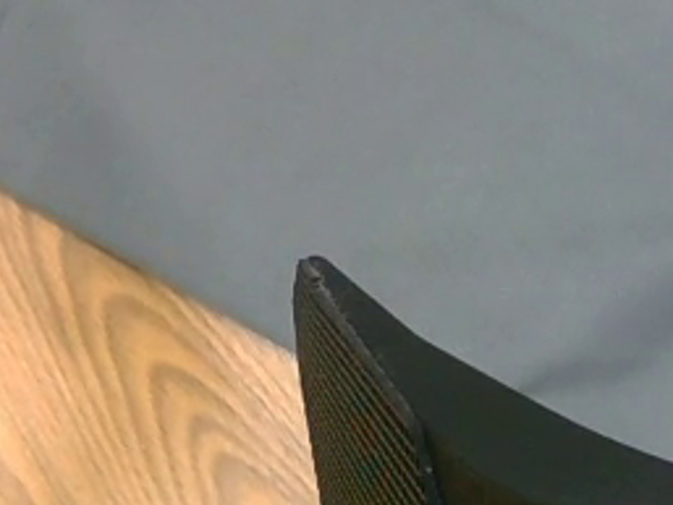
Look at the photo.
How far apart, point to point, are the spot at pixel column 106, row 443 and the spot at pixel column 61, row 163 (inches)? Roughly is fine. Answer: 3 inches
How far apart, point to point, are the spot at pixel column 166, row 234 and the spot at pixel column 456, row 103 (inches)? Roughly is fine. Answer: 3 inches
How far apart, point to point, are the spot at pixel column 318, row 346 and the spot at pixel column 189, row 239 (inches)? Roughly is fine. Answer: 5 inches
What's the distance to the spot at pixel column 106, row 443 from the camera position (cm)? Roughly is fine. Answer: 25 centimeters
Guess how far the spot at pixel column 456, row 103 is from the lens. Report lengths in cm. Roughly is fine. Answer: 26 centimeters
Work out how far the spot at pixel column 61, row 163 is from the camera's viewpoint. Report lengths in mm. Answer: 245 millimeters
